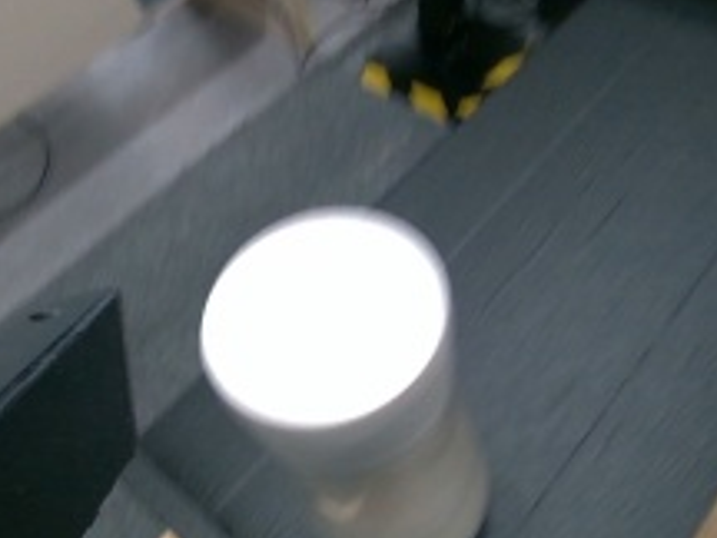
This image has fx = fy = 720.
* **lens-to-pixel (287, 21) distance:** 2.3 m
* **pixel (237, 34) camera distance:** 2.5 m
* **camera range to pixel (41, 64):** 1.8 m
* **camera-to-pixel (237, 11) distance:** 2.4 m
